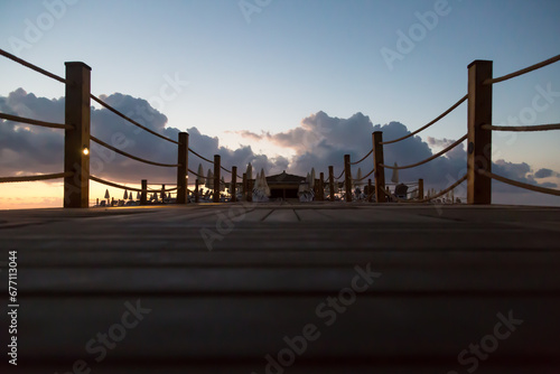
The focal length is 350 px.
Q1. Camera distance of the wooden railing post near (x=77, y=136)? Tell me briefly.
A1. Roughly 2.54 metres.

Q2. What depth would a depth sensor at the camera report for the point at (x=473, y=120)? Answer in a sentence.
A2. It's roughly 2.62 metres from the lens.

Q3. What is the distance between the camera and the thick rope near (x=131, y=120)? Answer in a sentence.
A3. The thick rope near (x=131, y=120) sits about 2.98 metres away.

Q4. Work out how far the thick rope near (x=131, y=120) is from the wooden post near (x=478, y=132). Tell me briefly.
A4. Somewhere around 2.77 metres.

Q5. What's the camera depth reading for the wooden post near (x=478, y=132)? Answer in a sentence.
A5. That's 2.60 metres.

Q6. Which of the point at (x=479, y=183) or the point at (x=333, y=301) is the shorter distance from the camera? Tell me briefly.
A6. The point at (x=333, y=301), it seems.

